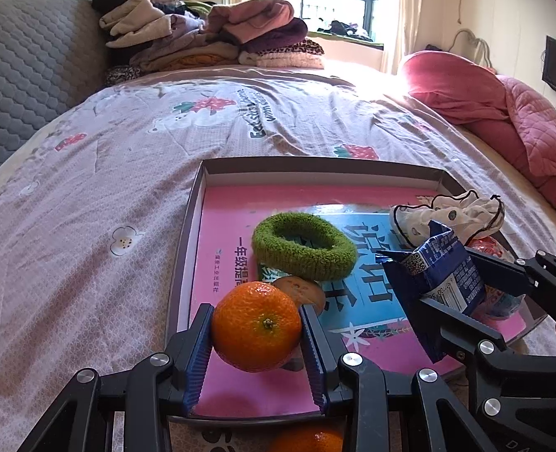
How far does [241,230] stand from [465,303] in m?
0.174

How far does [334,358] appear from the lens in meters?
0.079

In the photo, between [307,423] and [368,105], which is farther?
[368,105]

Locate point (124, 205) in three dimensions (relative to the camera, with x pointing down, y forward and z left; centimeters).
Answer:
(-2.3, 22.1, 15.2)

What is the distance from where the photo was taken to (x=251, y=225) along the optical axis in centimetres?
21.8

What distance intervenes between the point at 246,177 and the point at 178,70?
3.120 feet

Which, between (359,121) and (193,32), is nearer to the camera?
(359,121)

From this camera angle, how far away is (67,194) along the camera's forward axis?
23.0cm

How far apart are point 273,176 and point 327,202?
6.2 cm

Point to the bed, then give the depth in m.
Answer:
[76,209], 0.212 m

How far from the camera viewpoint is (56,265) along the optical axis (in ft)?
0.515

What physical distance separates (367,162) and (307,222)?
129 mm

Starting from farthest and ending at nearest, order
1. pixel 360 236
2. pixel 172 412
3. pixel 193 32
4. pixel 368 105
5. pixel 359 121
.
pixel 193 32 → pixel 368 105 → pixel 359 121 → pixel 360 236 → pixel 172 412

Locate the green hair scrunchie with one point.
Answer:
(304, 246)

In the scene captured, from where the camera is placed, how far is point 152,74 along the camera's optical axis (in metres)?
0.877

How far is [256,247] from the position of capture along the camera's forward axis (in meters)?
0.171

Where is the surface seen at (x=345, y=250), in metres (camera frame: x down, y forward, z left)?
(0.015, 0.158, -0.043)

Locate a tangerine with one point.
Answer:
(256, 325)

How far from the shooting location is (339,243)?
0.561 ft

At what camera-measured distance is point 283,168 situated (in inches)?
10.32

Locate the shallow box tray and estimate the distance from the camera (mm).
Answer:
[304,164], 264 mm
